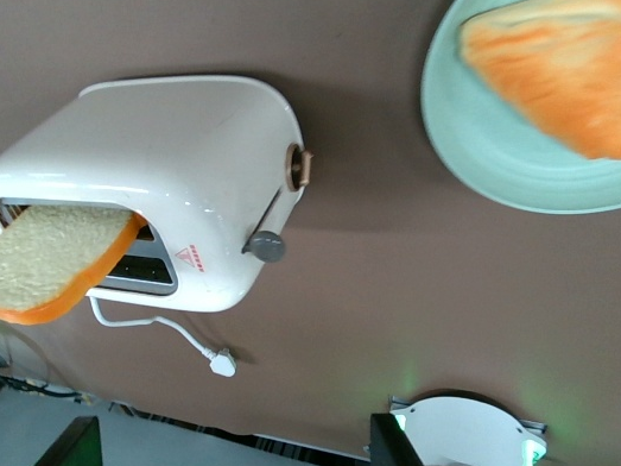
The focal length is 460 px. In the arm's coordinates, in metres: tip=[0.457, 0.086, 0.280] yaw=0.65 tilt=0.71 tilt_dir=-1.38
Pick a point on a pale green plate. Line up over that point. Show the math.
Pale green plate: pixel (464, 123)
Going straight down, the gripper lands at: (387, 84)
Error right in the image ≈ 0.062 m
Error up in the image ≈ -0.019 m
Image right, in the arm's axes = (cos(yaw), sin(yaw)) = (cos(0.65), sin(0.65)) = (0.796, 0.605)
Image up, in the arm's axes = (-sin(yaw), cos(yaw)) = (-0.605, 0.796)
Move = error right × image right + error up × image up = 0.062 × (0.796, 0.605) + (-0.019) × (-0.605, 0.796) = (0.061, 0.022) m
Target = tip + move = (0.457, 0.086) + (0.061, 0.022) = (0.518, 0.108) m
Length of the move = √(0.061² + 0.022²) = 0.065 m
Already lined up (within 0.02 m)? 0.065 ≥ 0.02, so no
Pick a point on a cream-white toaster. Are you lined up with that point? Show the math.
Cream-white toaster: pixel (169, 148)
Going straight down, the gripper lands at: (387, 84)
Error right in the image ≈ -0.117 m
Error up in the image ≈ -0.007 m
Image right, in the arm's axes = (cos(yaw), sin(yaw)) = (cos(0.65), sin(0.65)) = (0.796, 0.605)
Image up, in the arm's axes = (-sin(yaw), cos(yaw)) = (-0.605, 0.796)
Move = error right × image right + error up × image up = -0.117 × (0.796, 0.605) + (-0.007) × (-0.605, 0.796) = (-0.089, -0.076) m
Target = tip + move = (0.457, 0.086) + (-0.089, -0.076) = (0.368, 0.010) m
Length of the move = √((-0.089)² + (-0.076)²) = 0.117 m
Lined up (within 0.02 m)? 0.117 ≥ 0.02, so no
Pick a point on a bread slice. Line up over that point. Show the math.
Bread slice: pixel (49, 260)
Going straight down, the gripper lands at: (387, 84)
Error right in the image ≈ -0.176 m
Error up in the image ≈ -0.061 m
Image right, in the arm's axes = (cos(yaw), sin(yaw)) = (cos(0.65), sin(0.65)) = (0.796, 0.605)
Image up, in the arm's axes = (-sin(yaw), cos(yaw)) = (-0.605, 0.796)
Move = error right × image right + error up × image up = -0.176 × (0.796, 0.605) + (-0.061) × (-0.605, 0.796) = (-0.103, -0.155) m
Target = tip + move = (0.457, 0.086) + (-0.103, -0.155) = (0.354, -0.069) m
Length of the move = √((-0.103)² + (-0.155)²) = 0.186 m
Already lined up (within 0.02 m)? 0.186 ≥ 0.02, so no
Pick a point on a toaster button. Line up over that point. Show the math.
Toaster button: pixel (267, 245)
Going straight down, the gripper lands at: (387, 84)
Error right in the image ≈ -0.043 m
Error up in the image ≈ -0.054 m
Image right, in the arm's axes = (cos(yaw), sin(yaw)) = (cos(0.65), sin(0.65)) = (0.796, 0.605)
Image up, in the arm's axes = (-sin(yaw), cos(yaw)) = (-0.605, 0.796)
Move = error right × image right + error up × image up = -0.043 × (0.796, 0.605) + (-0.054) × (-0.605, 0.796) = (-0.002, -0.069) m
Target = tip + move = (0.457, 0.086) + (-0.002, -0.069) = (0.455, 0.017) m
Length of the move = √((-0.002)² + (-0.069)²) = 0.069 m
Already lined up (within 0.02 m)? 0.069 ≥ 0.02, so no
